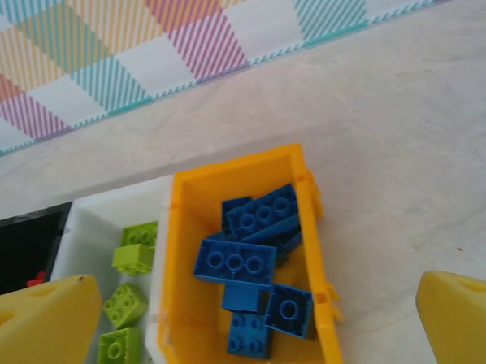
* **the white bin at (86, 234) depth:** 322mm
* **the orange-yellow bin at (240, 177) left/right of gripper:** left
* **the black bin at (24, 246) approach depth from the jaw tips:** 222mm
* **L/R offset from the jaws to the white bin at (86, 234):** left: 171mm
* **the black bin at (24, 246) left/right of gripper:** left
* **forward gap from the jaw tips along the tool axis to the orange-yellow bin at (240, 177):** 185mm
